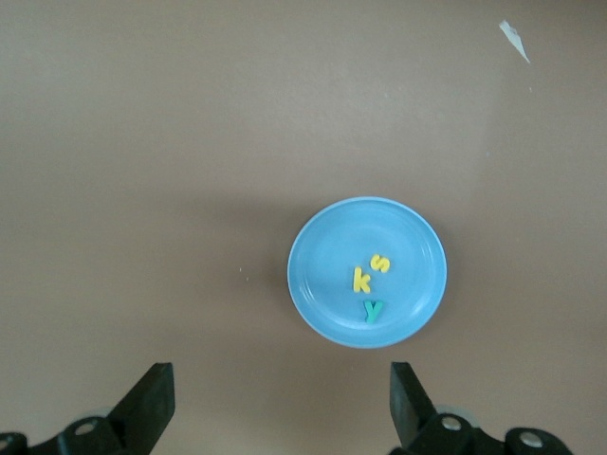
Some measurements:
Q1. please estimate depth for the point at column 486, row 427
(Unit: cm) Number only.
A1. 51.7

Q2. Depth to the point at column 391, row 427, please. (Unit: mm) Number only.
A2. 525

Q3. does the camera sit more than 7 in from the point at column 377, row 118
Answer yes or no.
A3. Yes.

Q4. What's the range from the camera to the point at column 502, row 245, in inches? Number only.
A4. 18.2

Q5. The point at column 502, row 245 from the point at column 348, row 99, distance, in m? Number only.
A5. 0.265

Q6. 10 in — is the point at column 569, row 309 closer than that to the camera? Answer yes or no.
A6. No.

